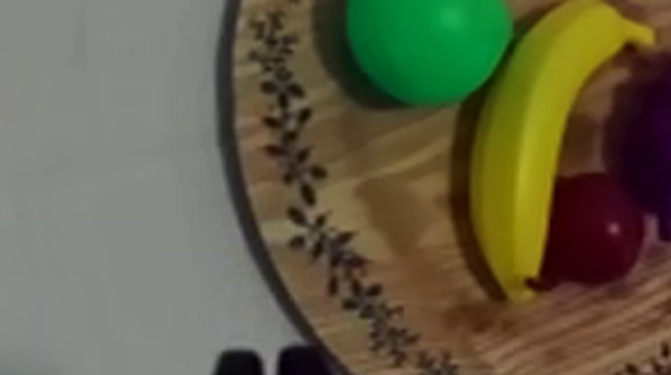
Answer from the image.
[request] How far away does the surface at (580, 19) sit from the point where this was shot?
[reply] 395 mm
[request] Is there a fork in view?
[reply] No
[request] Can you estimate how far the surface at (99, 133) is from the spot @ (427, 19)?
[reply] 141 mm
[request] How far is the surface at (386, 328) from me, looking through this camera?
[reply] 375 mm
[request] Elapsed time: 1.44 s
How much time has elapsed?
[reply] 1.44 s
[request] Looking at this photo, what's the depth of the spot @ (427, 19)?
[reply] 345 mm
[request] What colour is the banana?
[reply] Yellow
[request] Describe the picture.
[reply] A round wooden surface with a dark leafy border holds a yellow banana, a bright green rounded object, a dark red round object and part of a purple object, with a pale surface to the left.
